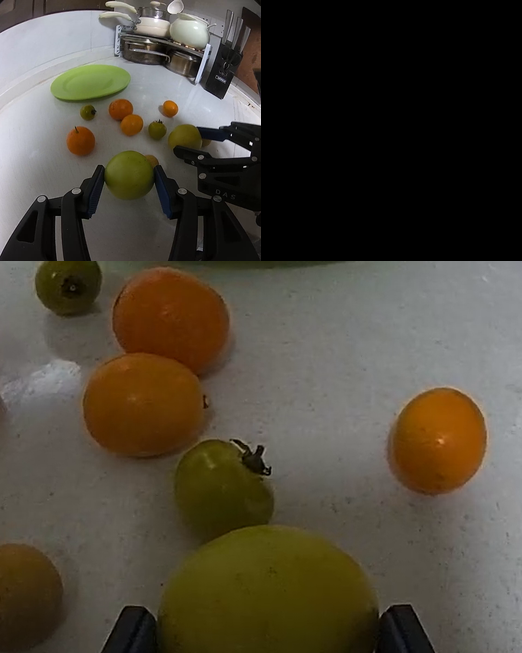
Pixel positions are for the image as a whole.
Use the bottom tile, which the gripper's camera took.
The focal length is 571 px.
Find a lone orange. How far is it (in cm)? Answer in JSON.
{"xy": [437, 440], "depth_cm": 16.8}
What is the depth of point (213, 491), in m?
0.15
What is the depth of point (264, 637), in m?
0.10
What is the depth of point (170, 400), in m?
0.17
